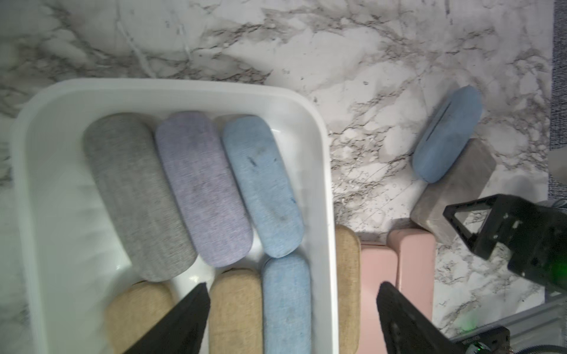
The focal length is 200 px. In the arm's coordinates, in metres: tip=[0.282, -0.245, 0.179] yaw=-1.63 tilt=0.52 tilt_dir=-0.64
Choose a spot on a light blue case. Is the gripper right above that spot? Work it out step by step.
Light blue case: at (449, 130)
Where the gripper would land: (253, 223)
Error right in the image ≈ 0.283 m
Error up in the image ≈ 0.107 m
Image right, in the arm's axes = (cos(yaw), sin(yaw)) = (cos(-1.63), sin(-1.63)) = (-0.059, -0.998)
Image up, in the arm's axes = (-sin(yaw), cos(yaw)) = (0.998, -0.059)
Move = error right × image right + error up × image up = 0.283 × (-0.059, -0.998) + 0.107 × (0.998, -0.059) = (0.090, -0.289) m
Target = tip + move = (0.282, -0.245) + (0.090, -0.289) = (0.372, -0.534) m
Length of the move = √(0.090² + (-0.289)²) = 0.303 m
Lined up (within 0.02 m)? 0.303 ≥ 0.02, so no
